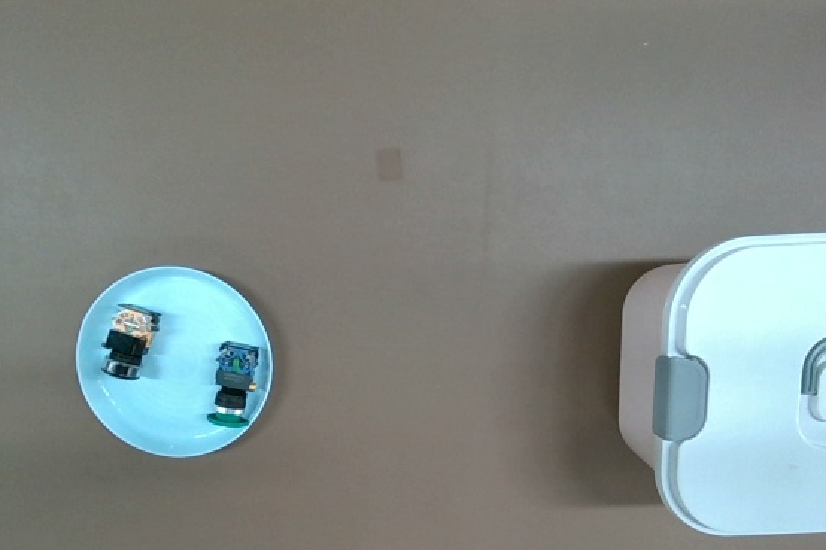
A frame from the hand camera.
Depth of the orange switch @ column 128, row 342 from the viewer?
53.1 cm
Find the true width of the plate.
18.7 cm
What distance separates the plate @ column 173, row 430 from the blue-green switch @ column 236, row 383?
9.2 cm
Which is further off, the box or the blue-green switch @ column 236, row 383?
The blue-green switch
